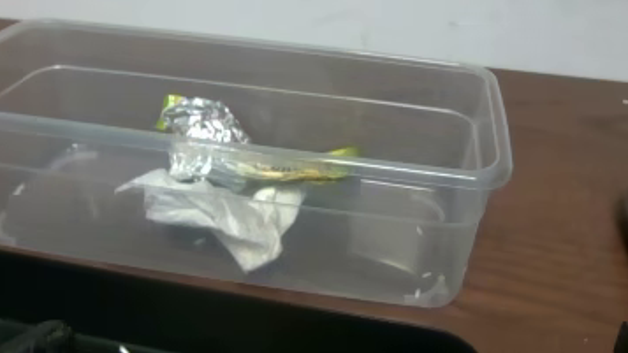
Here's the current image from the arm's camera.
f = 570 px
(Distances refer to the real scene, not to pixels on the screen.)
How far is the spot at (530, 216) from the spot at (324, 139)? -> 0.152 m.
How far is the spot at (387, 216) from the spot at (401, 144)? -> 0.106 m.
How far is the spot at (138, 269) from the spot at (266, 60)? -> 0.156 m.
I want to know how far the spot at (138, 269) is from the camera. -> 0.342 m.
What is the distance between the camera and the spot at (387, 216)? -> 0.289 m.
